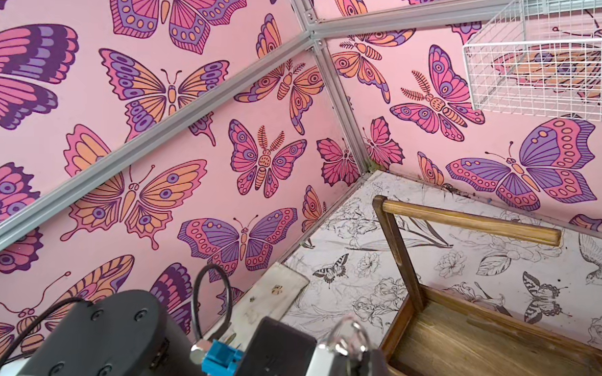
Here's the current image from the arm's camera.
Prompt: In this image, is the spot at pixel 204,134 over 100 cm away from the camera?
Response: No

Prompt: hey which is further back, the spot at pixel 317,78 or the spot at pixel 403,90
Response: The spot at pixel 317,78

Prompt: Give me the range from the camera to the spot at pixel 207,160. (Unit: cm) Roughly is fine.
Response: 80 cm

